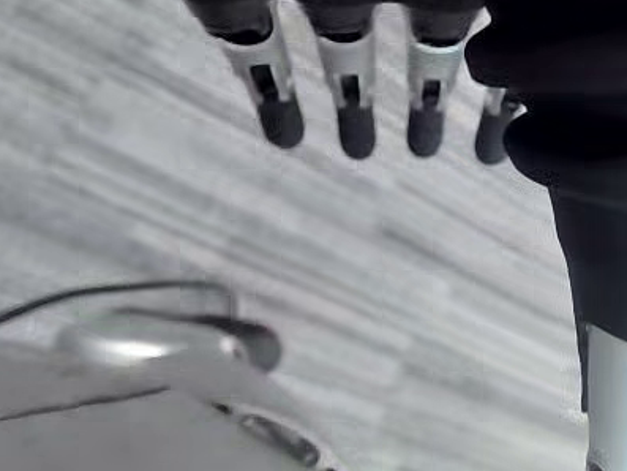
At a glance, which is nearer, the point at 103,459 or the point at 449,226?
the point at 103,459

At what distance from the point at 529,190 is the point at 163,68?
517mm

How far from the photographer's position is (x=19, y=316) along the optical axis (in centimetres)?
53.3

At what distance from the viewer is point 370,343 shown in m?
0.608

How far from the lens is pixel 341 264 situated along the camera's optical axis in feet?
1.986

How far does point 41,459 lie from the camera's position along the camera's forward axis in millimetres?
186

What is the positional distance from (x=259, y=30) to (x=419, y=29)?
43 millimetres

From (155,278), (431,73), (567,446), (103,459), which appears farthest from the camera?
(567,446)

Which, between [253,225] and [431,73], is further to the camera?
[253,225]

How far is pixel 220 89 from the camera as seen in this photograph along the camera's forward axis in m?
0.587

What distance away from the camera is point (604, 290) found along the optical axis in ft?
0.232

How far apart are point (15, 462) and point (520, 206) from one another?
25.85 inches

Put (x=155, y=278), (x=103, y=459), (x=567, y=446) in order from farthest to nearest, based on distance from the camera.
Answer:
(x=567, y=446), (x=155, y=278), (x=103, y=459)

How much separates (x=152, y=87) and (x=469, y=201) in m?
0.422

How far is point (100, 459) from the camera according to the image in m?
0.201

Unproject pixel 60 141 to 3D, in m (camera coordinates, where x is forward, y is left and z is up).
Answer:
(0.553, 0.259, 0.097)

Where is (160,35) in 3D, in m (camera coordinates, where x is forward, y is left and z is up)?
(0.578, 0.166, 0.222)

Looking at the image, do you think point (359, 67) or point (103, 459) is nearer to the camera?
point (359, 67)

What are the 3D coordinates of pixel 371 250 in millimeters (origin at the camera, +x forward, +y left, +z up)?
(615, -77, -20)

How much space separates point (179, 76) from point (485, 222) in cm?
43.5

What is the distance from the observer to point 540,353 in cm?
67.1

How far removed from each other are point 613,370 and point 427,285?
0.567 metres

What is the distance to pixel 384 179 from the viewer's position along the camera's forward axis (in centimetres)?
62.5
